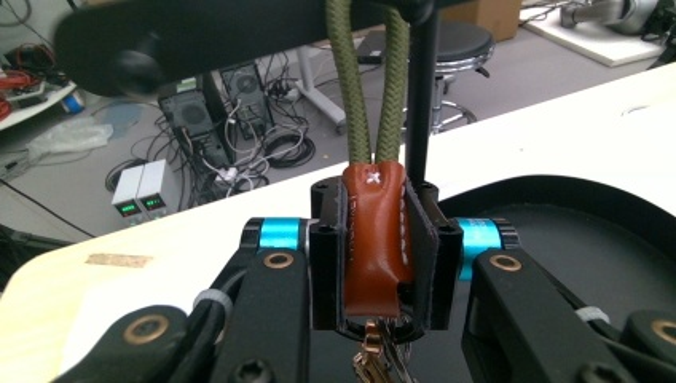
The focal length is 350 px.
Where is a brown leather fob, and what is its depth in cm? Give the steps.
Pixel: (378, 267)
Edges: (377, 165), (379, 315)
Span in the image = √((379 - 377)² + (315 - 165)²) = 150 px
Real span ≈ 3.9 cm
Distance from the camera = focal length · real span / span in the image = 350 · 3.9 / 150 = 9.1 cm
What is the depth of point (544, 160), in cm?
30.2
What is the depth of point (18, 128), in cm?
190.5
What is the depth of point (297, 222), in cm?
8.4
